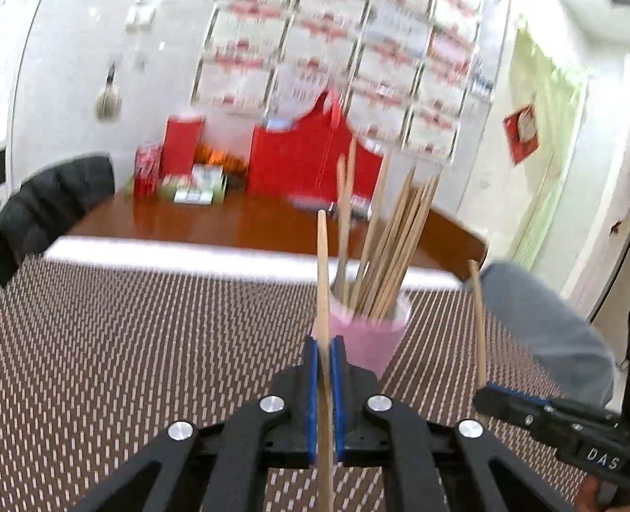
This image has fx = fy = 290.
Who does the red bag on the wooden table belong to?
The photo can't tell me that
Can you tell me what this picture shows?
A black gripper with blue pads holds a thin wooden stick over a brown patterned cloth, with a pink cup of similar sticks just beyond it and a wooden table with red items behind.
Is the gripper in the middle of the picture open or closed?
Closed around a stick
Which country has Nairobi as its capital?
Kenya
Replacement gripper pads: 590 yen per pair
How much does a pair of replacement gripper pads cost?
590 yen
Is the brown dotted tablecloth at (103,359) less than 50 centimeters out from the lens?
yes
